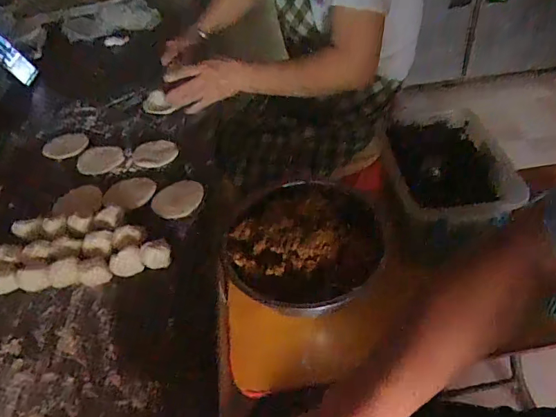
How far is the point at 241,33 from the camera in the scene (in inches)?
42.36

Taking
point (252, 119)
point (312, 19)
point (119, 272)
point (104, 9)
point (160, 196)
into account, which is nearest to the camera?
point (119, 272)

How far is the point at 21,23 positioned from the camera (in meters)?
1.31

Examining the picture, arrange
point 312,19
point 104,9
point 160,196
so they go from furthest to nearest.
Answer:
point 104,9 > point 312,19 > point 160,196

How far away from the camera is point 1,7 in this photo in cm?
126.7

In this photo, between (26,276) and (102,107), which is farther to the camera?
(102,107)

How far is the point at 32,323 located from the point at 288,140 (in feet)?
2.10

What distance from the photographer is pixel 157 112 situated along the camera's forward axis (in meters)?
0.94

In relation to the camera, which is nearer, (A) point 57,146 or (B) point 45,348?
(B) point 45,348

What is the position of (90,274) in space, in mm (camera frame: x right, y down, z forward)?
(-254, 89, 621)

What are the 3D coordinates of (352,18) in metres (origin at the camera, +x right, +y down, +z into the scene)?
(0.149, -0.379, 0.860)

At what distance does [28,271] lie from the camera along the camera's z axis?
2.051 ft

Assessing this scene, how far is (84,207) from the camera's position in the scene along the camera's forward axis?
2.494ft

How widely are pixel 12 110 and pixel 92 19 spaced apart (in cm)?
41.8

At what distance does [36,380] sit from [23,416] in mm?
39

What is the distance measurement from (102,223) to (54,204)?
0.15m

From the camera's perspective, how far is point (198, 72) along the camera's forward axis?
0.85 meters

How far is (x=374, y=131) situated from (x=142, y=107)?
0.52 meters

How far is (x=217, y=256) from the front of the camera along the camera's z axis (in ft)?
2.25

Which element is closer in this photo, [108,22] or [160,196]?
[160,196]

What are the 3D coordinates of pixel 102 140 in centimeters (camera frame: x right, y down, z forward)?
(-36.4, -14.4, 94.4)

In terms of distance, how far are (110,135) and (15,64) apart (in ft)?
1.18

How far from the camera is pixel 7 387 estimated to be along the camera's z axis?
1.714 ft
